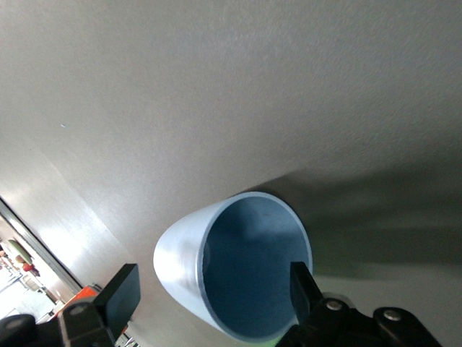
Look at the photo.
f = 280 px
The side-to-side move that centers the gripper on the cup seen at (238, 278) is 1.4 centimeters right.
